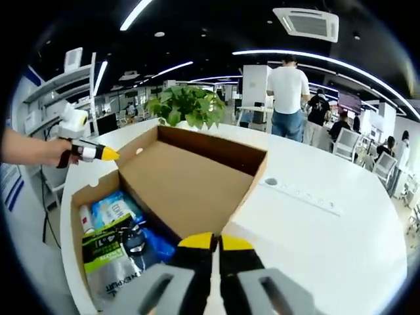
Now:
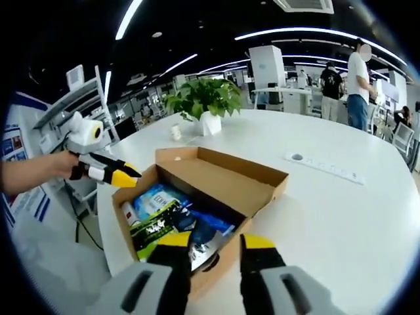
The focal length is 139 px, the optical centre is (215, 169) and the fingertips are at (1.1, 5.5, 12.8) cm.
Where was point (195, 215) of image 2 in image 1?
[145, 236]
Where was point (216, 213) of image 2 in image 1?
[167, 238]
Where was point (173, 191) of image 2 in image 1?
[132, 202]
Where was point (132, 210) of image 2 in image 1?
[89, 215]
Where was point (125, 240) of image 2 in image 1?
[74, 249]
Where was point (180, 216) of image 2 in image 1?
[130, 233]
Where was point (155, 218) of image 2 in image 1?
[106, 230]
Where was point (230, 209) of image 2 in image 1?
[177, 237]
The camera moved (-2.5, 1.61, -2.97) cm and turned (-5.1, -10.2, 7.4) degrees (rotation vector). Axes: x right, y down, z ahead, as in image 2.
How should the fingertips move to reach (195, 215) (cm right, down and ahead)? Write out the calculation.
Match in image 1: (145, 236)
Lens distortion: too large to triangulate
Estimated depth ≈ 22.1 cm
Right of the camera ≈ -3.3 cm
Down from the camera ≈ 7.7 cm
Offset = (right, down, depth) − fingertips = (-3.3, 7.7, 22.1) − (1.1, 5.5, 12.8) = (-4.4, 2.2, 9.3) cm
Would closing now pinch that exact spot? no
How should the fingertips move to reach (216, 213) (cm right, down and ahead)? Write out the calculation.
Match in image 1: (167, 238)
Lens distortion: too large to triangulate
Estimated depth ≈ 21.8 cm
Right of the camera ≈ 0.1 cm
Down from the camera ≈ 7.2 cm
Offset = (right, down, depth) − fingertips = (0.1, 7.2, 21.8) − (1.1, 5.5, 12.8) = (-1.0, 1.7, 9.0) cm
Would closing now pinch that exact spot? no
